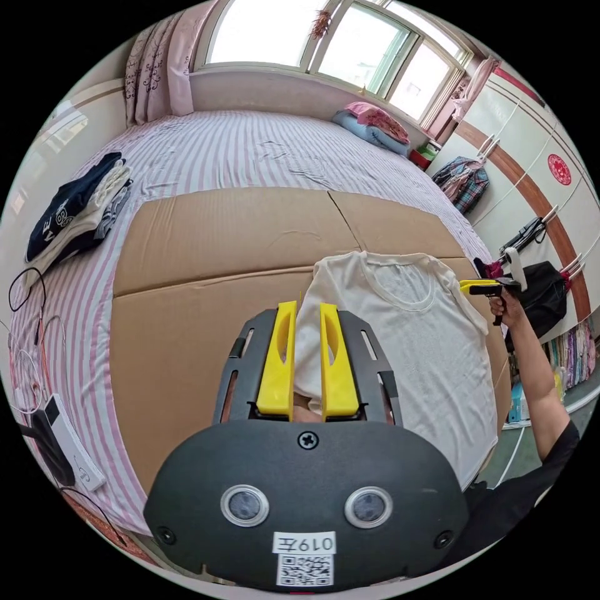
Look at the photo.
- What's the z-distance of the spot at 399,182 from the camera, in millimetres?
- 755 millimetres
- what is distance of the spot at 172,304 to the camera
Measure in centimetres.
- 22.7 centimetres
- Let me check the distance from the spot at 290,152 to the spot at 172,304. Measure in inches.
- 28.6 inches
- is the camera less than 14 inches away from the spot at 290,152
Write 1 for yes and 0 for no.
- 0
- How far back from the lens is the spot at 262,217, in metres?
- 0.338 metres
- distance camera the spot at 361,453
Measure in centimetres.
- 4.1 centimetres
